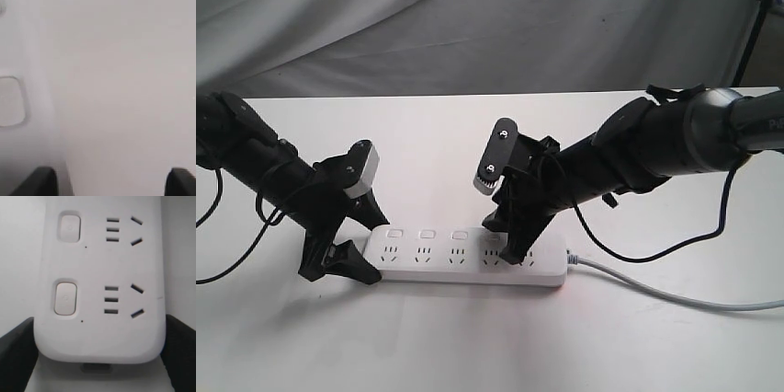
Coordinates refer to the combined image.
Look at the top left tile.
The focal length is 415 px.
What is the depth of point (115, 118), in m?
0.182
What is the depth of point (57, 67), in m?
0.184
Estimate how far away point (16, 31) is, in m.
0.154
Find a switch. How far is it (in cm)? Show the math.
Location: (4, 101)
Edges: (1, 76), (11, 126)
Apparent size = √((11 - 1)² + (126 - 76)²) = 51 px
Physical size ≈ 1.9 cm
Distance from the camera = focal length × physical size / apparent size = 415 × 1.9 / 51 = 15.5 cm
